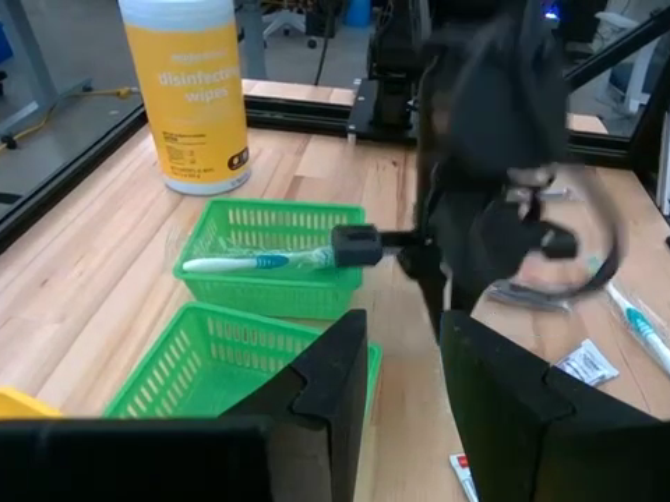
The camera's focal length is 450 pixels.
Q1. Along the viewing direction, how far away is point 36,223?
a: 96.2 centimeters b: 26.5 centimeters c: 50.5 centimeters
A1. c: 50.5 centimeters

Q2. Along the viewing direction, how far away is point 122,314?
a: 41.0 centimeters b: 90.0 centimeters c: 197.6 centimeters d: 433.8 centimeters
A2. a: 41.0 centimeters

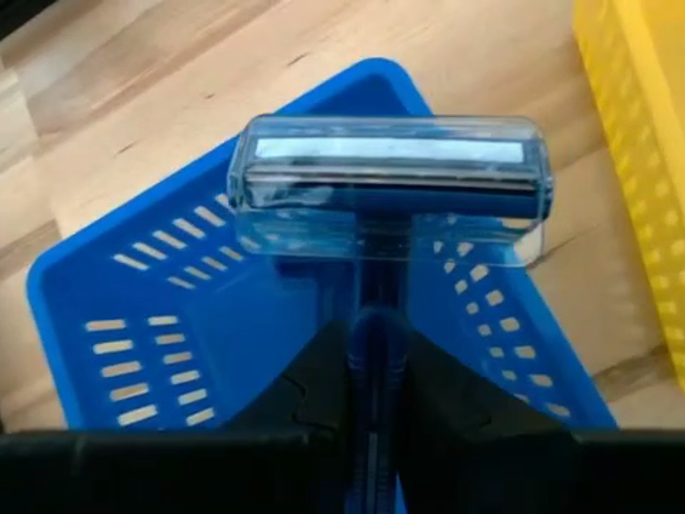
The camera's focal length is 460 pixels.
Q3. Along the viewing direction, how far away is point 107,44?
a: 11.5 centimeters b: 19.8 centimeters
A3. b: 19.8 centimeters

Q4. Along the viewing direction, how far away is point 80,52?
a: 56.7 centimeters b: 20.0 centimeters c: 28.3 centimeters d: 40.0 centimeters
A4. b: 20.0 centimeters

